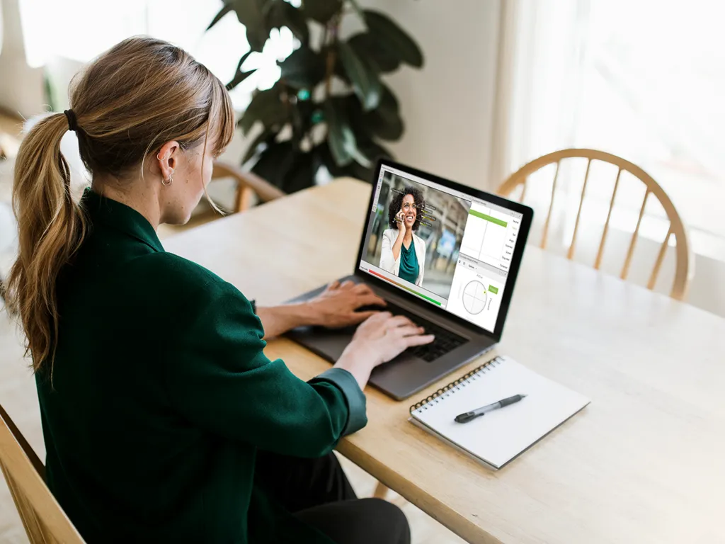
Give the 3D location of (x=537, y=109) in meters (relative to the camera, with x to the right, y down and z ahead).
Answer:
(0.58, -0.53, 2.38)

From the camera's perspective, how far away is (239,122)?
8.82 feet

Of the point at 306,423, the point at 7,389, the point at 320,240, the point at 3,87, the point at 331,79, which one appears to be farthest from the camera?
the point at 3,87

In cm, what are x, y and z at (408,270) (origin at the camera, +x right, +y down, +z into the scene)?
(9, 0, 139)

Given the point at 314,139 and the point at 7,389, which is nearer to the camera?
the point at 7,389

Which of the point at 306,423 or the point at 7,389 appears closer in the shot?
the point at 306,423

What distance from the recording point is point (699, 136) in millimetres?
2137

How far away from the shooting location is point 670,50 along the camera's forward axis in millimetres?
2111

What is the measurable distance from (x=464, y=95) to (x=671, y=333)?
1.54m

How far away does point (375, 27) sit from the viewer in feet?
8.50

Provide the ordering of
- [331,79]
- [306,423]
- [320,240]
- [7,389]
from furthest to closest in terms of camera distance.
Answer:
[331,79]
[7,389]
[320,240]
[306,423]

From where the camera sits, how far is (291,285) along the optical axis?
4.97ft

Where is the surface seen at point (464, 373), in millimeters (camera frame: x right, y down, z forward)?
(178, 176, 1261)

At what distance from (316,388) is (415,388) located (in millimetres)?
195

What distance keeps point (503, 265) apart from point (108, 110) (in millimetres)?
676

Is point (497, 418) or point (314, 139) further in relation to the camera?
point (314, 139)

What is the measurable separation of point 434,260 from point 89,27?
336 cm

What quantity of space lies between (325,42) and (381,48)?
0.69 feet

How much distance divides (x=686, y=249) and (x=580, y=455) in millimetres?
688

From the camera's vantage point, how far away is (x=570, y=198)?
2.38 meters

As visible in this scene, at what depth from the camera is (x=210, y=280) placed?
0.94 metres

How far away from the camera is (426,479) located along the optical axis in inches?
40.2

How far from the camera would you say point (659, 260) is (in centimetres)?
162
